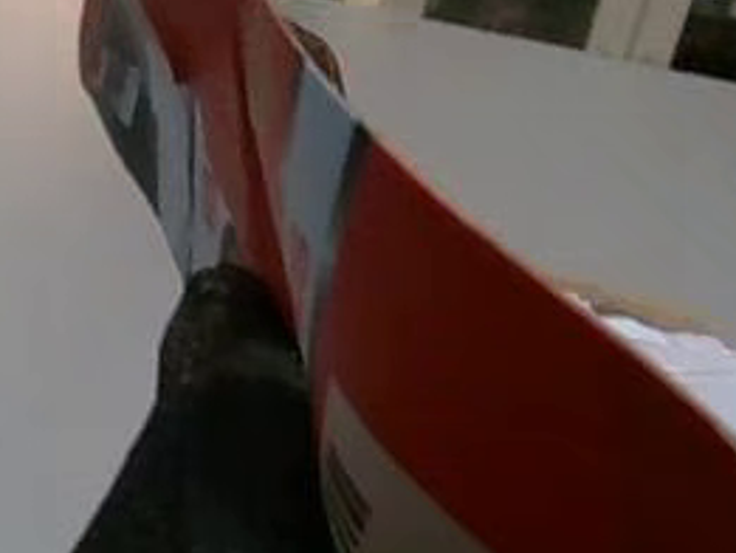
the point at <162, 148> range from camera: 138 mm.
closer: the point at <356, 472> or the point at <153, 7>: The point at <356, 472>.
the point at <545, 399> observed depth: 61 mm.
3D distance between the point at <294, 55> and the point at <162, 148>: 70 mm.
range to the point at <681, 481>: 57 mm.
